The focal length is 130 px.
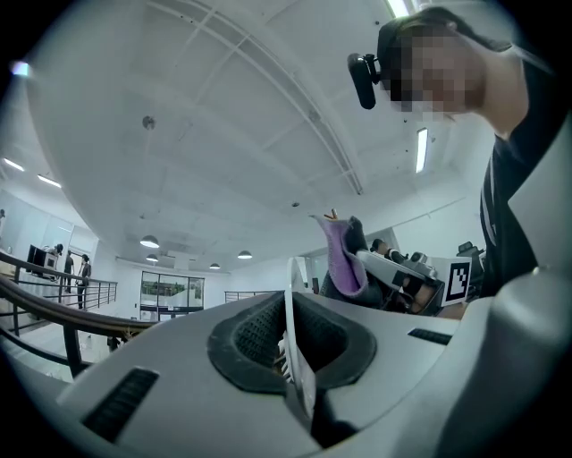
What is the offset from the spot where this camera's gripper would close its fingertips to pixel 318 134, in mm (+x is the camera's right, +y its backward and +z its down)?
(548, -1905, -1604)

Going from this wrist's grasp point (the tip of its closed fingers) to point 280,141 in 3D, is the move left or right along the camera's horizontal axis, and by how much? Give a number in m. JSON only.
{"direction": "left", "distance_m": 0.118}

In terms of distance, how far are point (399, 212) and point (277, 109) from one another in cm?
374.2

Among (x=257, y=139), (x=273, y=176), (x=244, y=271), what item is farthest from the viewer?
(x=244, y=271)

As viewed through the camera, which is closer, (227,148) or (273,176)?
(227,148)

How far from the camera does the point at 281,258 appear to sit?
5117mm

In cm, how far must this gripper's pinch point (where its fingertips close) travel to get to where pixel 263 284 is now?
592.8

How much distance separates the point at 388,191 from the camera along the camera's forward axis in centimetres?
325.0

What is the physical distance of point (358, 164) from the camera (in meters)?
2.676

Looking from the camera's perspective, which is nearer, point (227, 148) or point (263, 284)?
point (227, 148)

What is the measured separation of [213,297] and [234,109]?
790.9 centimetres

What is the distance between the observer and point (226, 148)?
7.732ft

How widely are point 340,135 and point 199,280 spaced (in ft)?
28.138

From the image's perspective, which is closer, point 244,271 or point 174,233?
point 174,233

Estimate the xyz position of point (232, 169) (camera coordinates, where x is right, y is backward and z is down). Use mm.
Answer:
(-1208, -2838, -1282)

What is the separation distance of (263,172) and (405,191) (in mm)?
3840

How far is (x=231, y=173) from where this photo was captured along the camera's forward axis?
2950mm

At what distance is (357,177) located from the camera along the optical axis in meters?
3.106

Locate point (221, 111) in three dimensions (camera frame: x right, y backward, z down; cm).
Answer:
(-105.4, -168.7, -186.7)

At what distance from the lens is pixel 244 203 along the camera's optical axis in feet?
13.239

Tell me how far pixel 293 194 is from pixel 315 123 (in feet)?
6.864

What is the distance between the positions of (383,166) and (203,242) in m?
7.478

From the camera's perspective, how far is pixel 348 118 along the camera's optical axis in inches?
73.70

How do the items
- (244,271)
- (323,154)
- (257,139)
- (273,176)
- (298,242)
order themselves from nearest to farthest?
(257,139) < (323,154) < (273,176) < (298,242) < (244,271)

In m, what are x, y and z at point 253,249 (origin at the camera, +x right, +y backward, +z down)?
(-1.466, -5.954, 1.056)

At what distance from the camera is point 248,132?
2.134 metres

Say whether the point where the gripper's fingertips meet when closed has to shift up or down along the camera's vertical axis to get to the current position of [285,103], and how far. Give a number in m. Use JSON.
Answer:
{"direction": "up", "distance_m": 1.996}
